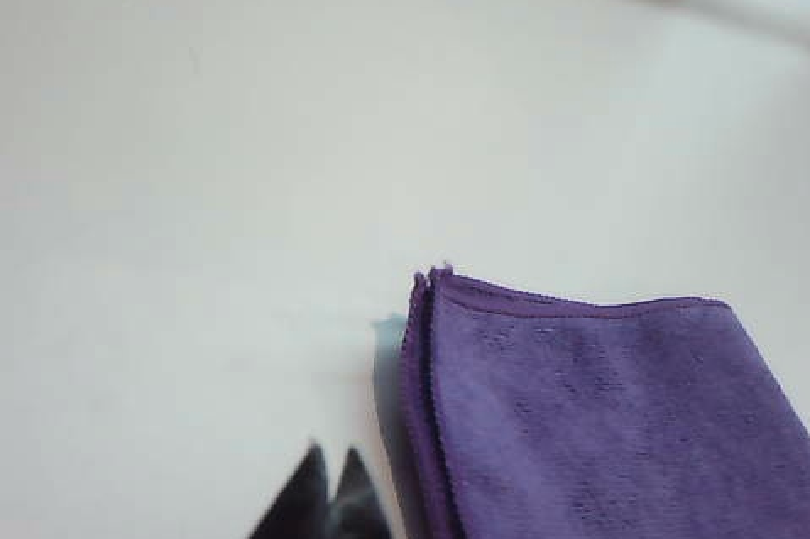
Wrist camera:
(1) The cloth at column 623, row 438: still ahead of the fingertips after they advance 2.3 inches in the direction they face?
A) No
B) Yes
Solution: B
(2) Tell me whether the cloth at column 623, row 438 sits left of the fingers.
A) No
B) Yes
Solution: A
